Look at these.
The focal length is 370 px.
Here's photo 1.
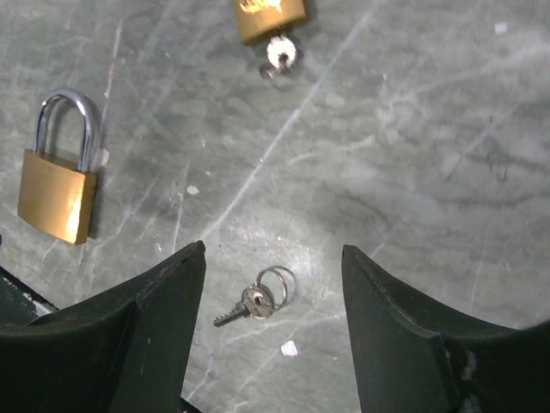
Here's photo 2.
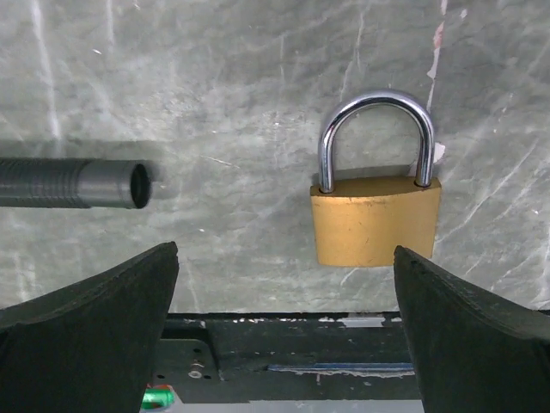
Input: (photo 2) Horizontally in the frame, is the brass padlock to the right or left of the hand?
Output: right
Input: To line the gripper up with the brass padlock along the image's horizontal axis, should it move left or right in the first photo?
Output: left
